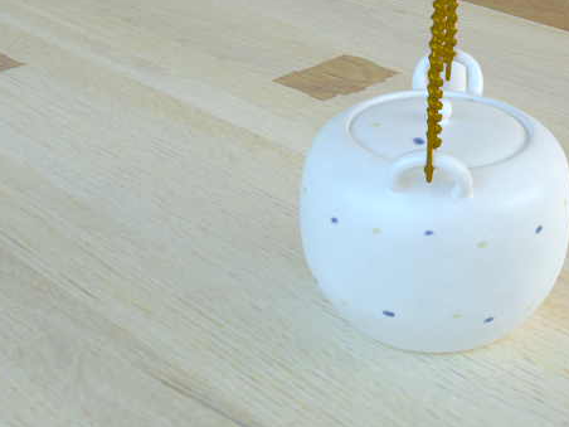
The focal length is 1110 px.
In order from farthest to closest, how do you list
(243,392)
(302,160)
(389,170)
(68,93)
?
(68,93), (302,160), (243,392), (389,170)

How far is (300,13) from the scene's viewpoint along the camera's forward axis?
1.08 metres

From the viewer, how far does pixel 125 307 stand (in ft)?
2.08

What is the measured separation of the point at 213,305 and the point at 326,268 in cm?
9

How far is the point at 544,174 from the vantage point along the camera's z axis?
547mm

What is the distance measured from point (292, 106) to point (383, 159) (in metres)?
0.34

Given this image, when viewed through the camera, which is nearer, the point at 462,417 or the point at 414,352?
the point at 462,417

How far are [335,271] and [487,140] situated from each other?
0.10 meters

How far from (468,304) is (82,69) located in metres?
0.50

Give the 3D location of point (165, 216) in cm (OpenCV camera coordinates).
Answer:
(-7, 0, 72)

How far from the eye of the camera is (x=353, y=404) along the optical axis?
0.55m

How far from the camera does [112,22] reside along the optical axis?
1052mm

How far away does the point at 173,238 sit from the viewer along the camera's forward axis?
699 millimetres

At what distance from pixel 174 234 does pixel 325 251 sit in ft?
0.53

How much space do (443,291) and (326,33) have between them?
525 millimetres

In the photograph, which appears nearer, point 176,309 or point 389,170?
point 389,170

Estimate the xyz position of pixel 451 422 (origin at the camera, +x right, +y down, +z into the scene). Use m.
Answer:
(0.08, 0.10, 0.54)

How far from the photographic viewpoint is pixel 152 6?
1091 mm

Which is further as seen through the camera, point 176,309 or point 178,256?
point 178,256

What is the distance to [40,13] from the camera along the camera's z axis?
1.07m

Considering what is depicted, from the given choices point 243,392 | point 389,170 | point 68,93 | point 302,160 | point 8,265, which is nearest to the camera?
point 389,170

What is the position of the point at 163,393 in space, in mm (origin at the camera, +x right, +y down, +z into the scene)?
(-58, 86, 568)

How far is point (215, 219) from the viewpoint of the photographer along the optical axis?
0.72m
